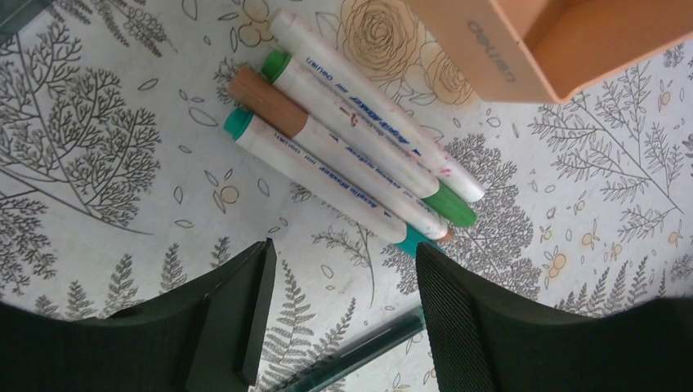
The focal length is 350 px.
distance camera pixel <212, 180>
It's roughly 14.1 cm from the lens.
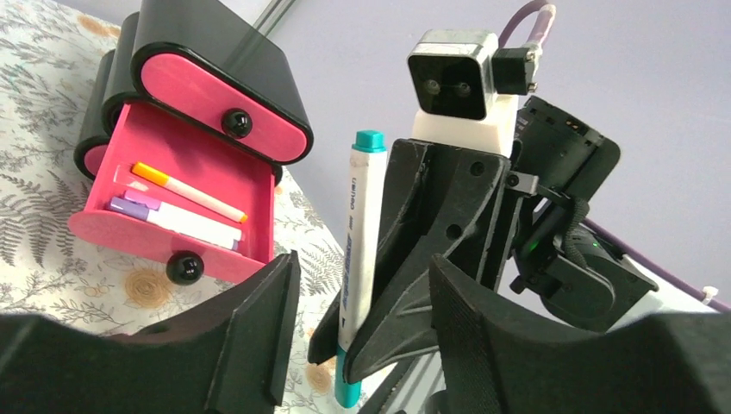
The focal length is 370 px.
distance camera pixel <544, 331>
It's roughly 6.9 cm from the lens.
